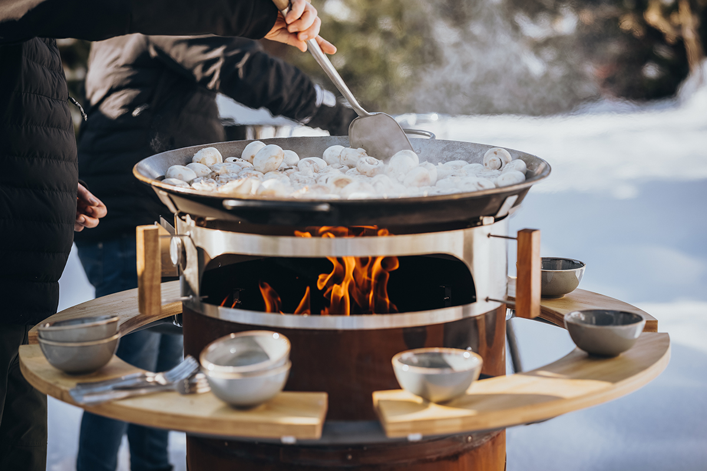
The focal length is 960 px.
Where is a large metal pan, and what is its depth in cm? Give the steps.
Position in the image: (342, 209)
Edge pixels: (133, 173), (543, 179)
Size in pixels = √((543 - 133)² + (179 - 173)²) = 410 px
Physical size ≈ 68.0 cm
Distance from the camera = focal length × physical size / size in pixels = 960 × 68.0 / 410 = 159.2 cm
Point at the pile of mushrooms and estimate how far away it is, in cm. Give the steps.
Position in the image: (340, 174)
Edge pixels: (165, 174), (524, 174)
Size in pixels = 524 - 165 = 359 px
Physical size ≈ 69.1 cm
Distance from the camera = focal length × physical size / size in pixels = 960 × 69.1 / 359 = 184.8 cm
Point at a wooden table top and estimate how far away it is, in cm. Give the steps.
Position in the image: (391, 405)
Edge pixels: (35, 385), (668, 361)
Size in pixels = √((668 - 35)² + (385 - 361)²) = 633 px
Physical size ≈ 97.5 cm
Distance from the camera = focal length × physical size / size in pixels = 960 × 97.5 / 633 = 147.9 cm
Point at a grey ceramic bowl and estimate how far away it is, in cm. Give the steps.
Position in the image: (437, 372)
Edge pixels: (395, 372), (480, 371)
Size in pixels = √((480 - 395)² + (372 - 371)²) = 85 px
Physical size ≈ 12.6 cm
Distance from the camera = focal length × physical size / size in pixels = 960 × 12.6 / 85 = 142.3 cm
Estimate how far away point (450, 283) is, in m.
1.93
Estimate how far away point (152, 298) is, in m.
1.69
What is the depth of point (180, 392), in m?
1.49
